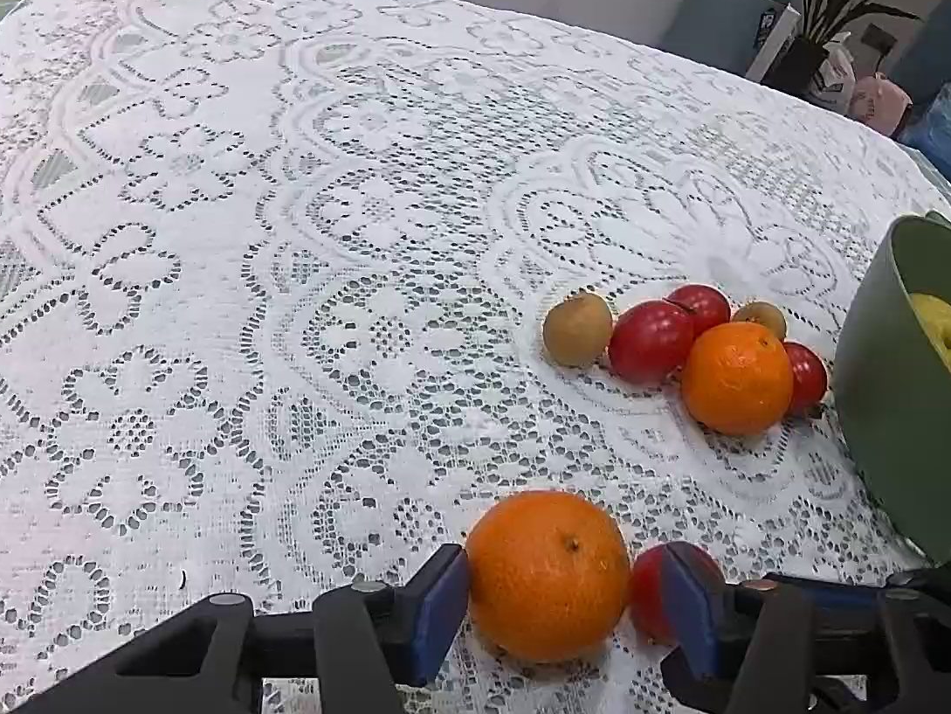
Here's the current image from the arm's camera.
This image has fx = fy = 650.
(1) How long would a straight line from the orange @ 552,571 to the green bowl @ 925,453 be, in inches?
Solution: 6.3 in
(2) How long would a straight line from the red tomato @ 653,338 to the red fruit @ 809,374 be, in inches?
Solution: 3.0 in
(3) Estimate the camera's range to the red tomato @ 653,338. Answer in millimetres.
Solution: 245 mm
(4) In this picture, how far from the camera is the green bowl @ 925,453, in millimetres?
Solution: 222 mm
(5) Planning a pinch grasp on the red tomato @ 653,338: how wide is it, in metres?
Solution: 0.030 m
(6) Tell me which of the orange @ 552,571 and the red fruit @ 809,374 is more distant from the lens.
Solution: the red fruit
